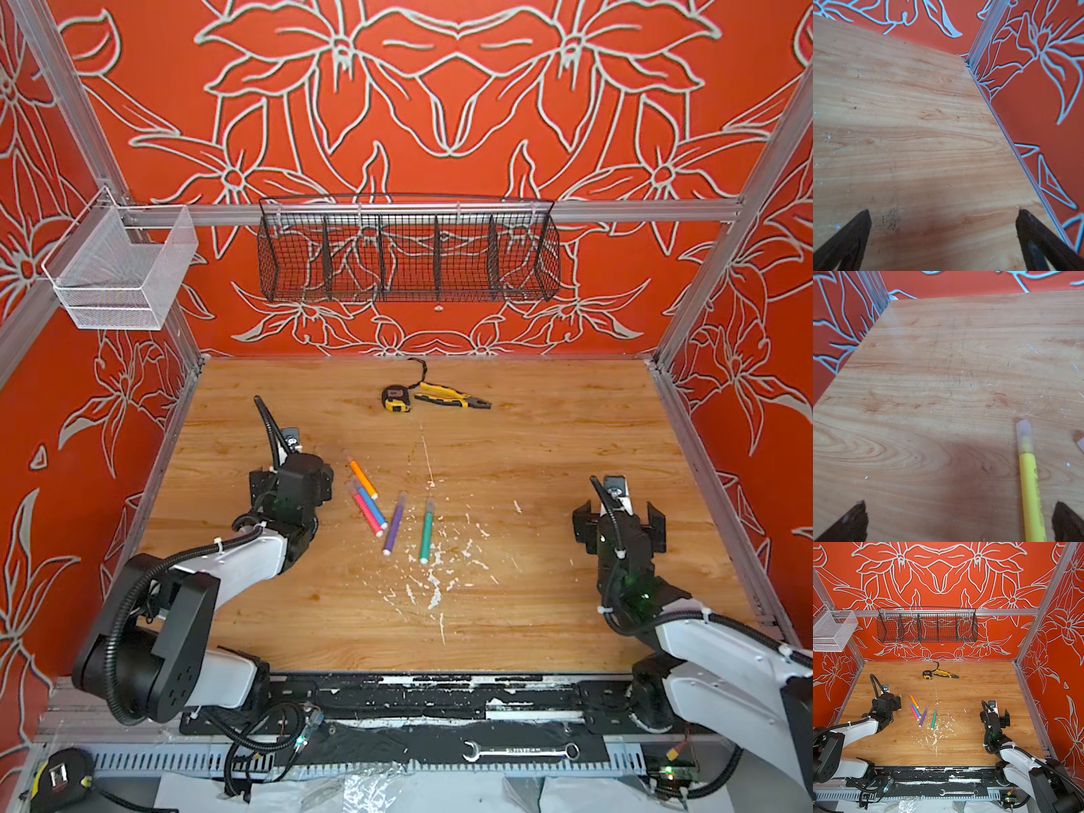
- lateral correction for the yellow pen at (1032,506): right: 0.07 meters
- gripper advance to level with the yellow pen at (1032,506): 0.04 meters
